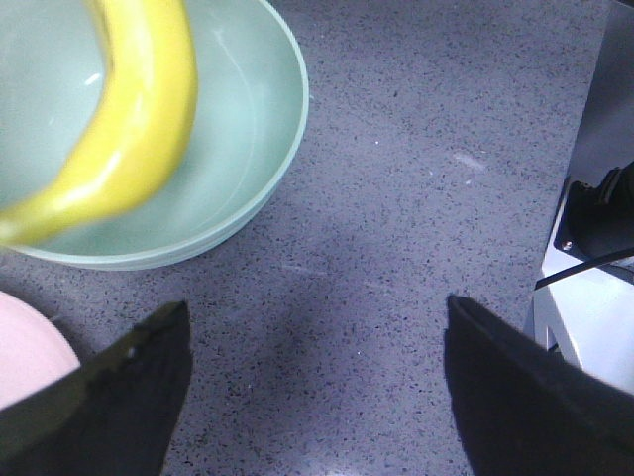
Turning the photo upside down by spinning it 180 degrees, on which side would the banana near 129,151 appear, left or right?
Right

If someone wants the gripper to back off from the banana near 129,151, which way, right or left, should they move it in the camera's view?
Right

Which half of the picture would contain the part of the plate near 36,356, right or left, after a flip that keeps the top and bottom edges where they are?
Right

